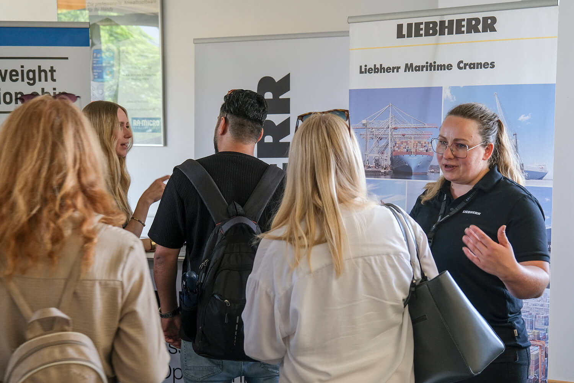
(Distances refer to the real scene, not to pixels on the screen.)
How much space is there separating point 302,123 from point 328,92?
249 cm

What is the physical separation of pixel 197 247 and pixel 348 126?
2.55 ft

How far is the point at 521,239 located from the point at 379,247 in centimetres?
75

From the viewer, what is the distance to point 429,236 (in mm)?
1816

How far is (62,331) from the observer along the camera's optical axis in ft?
2.99

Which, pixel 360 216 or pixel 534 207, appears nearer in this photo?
pixel 360 216

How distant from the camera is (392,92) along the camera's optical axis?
261 cm

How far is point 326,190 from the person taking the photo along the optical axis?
1.19 m

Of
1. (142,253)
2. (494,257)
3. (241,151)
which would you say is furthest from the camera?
(241,151)

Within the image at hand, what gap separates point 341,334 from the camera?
1.16 m

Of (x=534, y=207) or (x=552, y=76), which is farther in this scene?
(x=552, y=76)

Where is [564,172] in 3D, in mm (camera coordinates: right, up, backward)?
(2002, 137, -3314)

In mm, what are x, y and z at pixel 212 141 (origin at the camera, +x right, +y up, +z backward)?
(-636, 427, -3924)

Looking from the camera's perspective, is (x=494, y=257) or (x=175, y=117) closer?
(x=494, y=257)

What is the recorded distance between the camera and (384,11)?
3844 millimetres

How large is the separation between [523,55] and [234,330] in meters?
1.98

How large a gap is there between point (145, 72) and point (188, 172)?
307 cm

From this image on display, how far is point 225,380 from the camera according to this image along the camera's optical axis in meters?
1.74

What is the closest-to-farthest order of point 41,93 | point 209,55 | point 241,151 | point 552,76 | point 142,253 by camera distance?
point 142,253 → point 241,151 → point 552,76 → point 41,93 → point 209,55

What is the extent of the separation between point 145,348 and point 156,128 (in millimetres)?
3625

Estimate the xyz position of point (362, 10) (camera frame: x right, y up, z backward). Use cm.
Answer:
(64, 154, -390)

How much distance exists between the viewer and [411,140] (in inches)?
101

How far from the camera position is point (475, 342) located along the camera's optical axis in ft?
3.81
